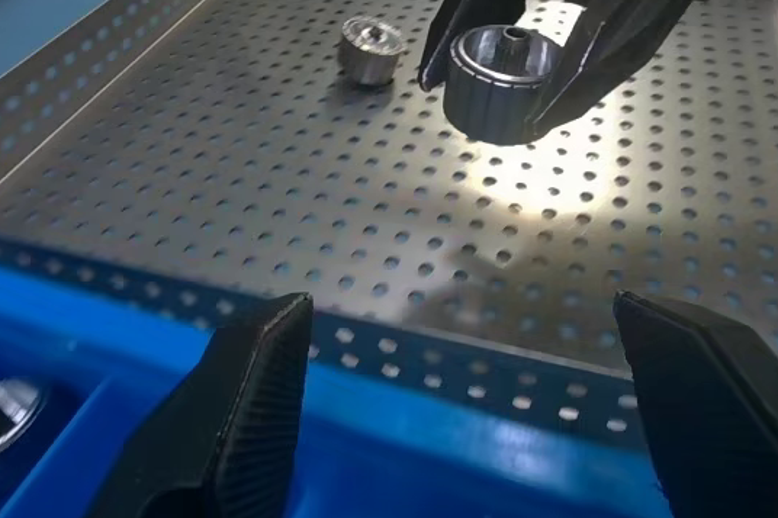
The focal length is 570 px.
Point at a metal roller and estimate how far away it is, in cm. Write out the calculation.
Position in the image: (500, 68)
Opposite edges: (483, 139), (511, 26)
Apparent size = sqrt((511 - 483)^2 + (139 - 26)^2) = 116 px
Actual size: about 3.6 cm
Distance = focal length * actual size / apparent size = 570 * 3.6 / 116 = 17.7 cm
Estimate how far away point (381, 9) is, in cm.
39.3
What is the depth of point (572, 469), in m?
0.12
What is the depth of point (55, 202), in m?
0.28
